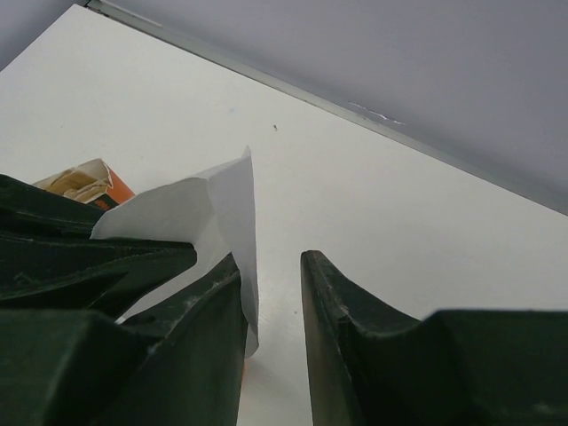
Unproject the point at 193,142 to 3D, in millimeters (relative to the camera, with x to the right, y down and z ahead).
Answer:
(-149, -114, 584)

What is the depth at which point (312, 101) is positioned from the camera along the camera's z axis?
24.04 inches

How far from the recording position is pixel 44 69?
656 millimetres

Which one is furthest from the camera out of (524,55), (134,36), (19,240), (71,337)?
(134,36)

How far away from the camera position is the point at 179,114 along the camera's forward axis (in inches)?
23.91

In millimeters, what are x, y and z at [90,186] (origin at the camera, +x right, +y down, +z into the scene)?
(-231, -28, 420)

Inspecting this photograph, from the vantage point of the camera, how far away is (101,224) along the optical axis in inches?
4.87

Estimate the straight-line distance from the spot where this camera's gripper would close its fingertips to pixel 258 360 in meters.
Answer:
0.353

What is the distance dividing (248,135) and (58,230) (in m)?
0.494

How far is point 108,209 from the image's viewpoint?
1.386ft

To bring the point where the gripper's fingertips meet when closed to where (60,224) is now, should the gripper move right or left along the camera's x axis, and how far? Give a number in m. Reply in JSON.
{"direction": "left", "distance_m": 0.068}

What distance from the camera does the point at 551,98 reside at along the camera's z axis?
41.7 cm

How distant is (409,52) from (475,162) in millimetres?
213

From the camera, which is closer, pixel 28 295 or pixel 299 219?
pixel 28 295

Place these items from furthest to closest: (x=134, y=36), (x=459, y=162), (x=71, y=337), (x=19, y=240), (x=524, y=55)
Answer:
(x=134, y=36) > (x=459, y=162) > (x=524, y=55) > (x=19, y=240) > (x=71, y=337)

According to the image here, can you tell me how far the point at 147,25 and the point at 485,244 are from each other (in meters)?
0.741

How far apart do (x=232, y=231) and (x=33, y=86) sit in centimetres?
72.0

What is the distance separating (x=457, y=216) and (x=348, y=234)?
6.60 inches

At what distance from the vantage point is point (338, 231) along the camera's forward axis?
1.695 feet

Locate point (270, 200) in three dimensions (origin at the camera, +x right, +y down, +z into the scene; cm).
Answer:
(-1.8, -1.6, 53.9)

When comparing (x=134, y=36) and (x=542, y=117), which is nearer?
(x=542, y=117)

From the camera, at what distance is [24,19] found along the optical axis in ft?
2.225

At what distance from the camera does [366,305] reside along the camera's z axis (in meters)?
0.083

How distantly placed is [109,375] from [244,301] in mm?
80

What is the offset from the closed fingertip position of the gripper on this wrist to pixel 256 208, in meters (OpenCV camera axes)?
(-0.036, -0.022, 0.386)

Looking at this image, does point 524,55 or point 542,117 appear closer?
point 524,55

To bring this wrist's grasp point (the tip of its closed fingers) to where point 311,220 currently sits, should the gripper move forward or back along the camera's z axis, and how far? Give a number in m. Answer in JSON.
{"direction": "forward", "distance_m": 0.376}
